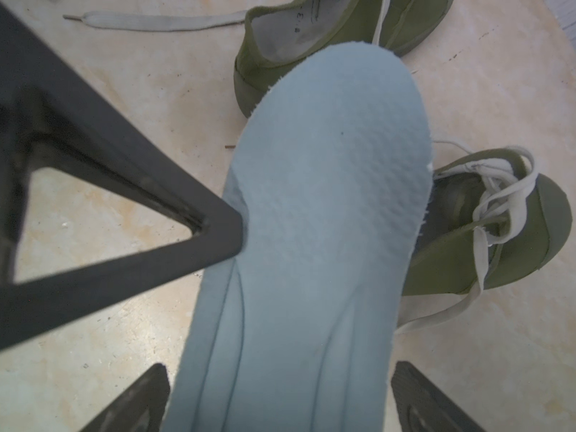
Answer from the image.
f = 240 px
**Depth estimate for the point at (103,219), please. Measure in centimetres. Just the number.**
21.4

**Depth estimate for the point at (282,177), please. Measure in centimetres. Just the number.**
8.9

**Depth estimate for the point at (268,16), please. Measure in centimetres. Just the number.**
19.1

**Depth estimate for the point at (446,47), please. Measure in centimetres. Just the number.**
29.0

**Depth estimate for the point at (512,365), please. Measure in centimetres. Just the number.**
24.1

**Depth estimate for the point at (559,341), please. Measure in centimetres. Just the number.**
25.1

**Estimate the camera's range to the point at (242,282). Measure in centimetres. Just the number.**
8.2

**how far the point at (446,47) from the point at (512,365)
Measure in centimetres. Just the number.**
32.5

